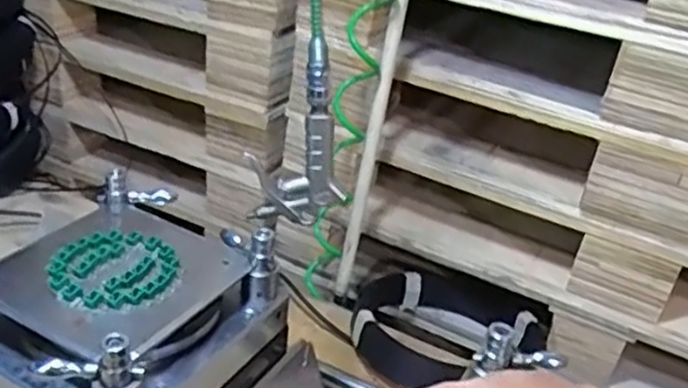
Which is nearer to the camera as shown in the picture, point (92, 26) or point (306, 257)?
point (306, 257)

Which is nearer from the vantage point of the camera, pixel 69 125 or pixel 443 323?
pixel 443 323

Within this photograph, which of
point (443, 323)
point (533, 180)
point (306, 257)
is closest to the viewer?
point (533, 180)

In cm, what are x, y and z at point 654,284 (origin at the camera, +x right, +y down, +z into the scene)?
(39.1, 11.4, 87.7)

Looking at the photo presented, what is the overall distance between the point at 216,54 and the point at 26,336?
0.619 m

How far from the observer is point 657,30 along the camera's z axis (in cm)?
77.5

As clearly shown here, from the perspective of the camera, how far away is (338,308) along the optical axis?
1.025 meters

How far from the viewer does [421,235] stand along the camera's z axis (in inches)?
40.21

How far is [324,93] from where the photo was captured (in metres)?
0.619

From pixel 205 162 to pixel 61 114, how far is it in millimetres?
326

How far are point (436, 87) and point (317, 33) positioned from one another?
13.14 inches

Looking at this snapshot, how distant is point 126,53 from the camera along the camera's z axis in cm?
127.9

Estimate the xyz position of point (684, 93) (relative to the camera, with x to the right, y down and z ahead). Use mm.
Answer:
(381, -113, 781)

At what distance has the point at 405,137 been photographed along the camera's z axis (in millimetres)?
1010

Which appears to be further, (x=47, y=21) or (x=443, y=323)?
(x=47, y=21)

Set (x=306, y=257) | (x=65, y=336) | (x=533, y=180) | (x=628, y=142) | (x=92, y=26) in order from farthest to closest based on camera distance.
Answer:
(x=92, y=26) > (x=306, y=257) > (x=533, y=180) > (x=628, y=142) > (x=65, y=336)

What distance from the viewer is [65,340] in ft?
1.712

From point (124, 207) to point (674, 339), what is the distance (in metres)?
0.682

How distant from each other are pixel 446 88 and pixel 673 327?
416 millimetres

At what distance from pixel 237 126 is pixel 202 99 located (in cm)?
11.2

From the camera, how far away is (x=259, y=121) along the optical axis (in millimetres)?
1115

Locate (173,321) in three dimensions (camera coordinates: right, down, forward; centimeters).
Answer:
(-13.3, 9.9, 54.2)

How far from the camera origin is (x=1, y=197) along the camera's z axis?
1218 mm
